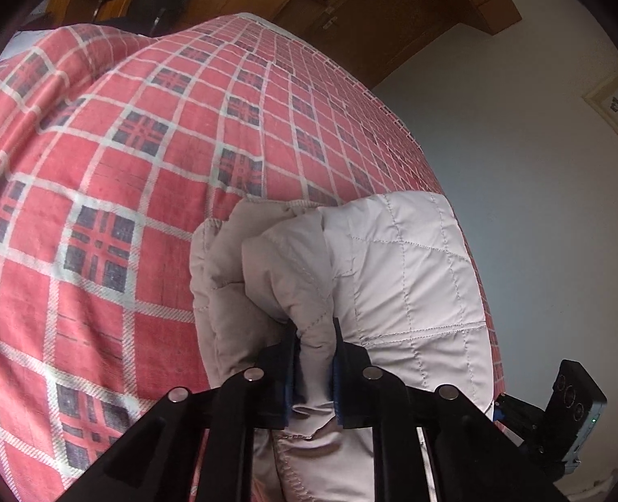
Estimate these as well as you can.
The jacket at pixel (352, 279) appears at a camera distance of 15.2 cm.
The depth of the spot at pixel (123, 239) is 11.3 cm.
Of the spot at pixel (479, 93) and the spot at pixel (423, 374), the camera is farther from the spot at pixel (479, 93).
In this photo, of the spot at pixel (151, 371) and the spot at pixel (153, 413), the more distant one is the spot at pixel (151, 371).
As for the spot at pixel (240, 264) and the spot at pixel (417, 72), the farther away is the spot at pixel (417, 72).
